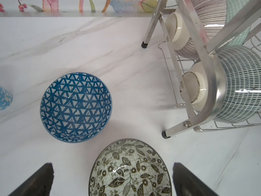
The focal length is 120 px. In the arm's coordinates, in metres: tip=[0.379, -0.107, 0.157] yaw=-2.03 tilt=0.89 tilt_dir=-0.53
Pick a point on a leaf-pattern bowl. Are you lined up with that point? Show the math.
Leaf-pattern bowl: pixel (130, 178)
Spot straight below the gripper: (106, 165)
Gap right in the picture ≈ 0.044 m
Gap up in the picture ≈ -0.022 m
Picture right, in the arm's axes = (cos(yaw), sin(yaw)) = (cos(-2.03), sin(-2.03)) = (-0.443, -0.896)
Picture up, in the arm's axes = (-sin(yaw), cos(yaw)) = (0.896, -0.443)
Move = gap right × picture right + gap up × picture up = 0.044 × (-0.443, -0.896) + (-0.022) × (0.896, -0.443) = (-0.039, -0.030) m
New position = tip + move = (0.379, -0.107) + (-0.039, -0.030) = (0.340, -0.137) m
Length of the move = √((-0.039)² + (-0.030)²) = 0.049 m
Lined up (within 0.02 m)? 0.049 ≥ 0.02, so no
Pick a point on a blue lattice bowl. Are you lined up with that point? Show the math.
Blue lattice bowl: pixel (76, 107)
Spot straight below the gripper: (106, 165)
Gap right in the picture ≈ -0.064 m
Gap up in the picture ≈ 0.099 m
Picture right, in the arm's axes = (cos(yaw), sin(yaw)) = (cos(-2.03), sin(-2.03)) = (-0.443, -0.896)
Picture up, in the arm's axes = (-sin(yaw), cos(yaw)) = (0.896, -0.443)
Move = gap right × picture right + gap up × picture up = -0.064 × (-0.443, -0.896) + 0.099 × (0.896, -0.443) = (0.117, 0.013) m
New position = tip + move = (0.379, -0.107) + (0.117, 0.013) = (0.496, -0.094) m
Length of the move = √(0.117² + 0.013²) = 0.118 m
Lined up (within 0.02 m)? 0.118 ≥ 0.02, so no
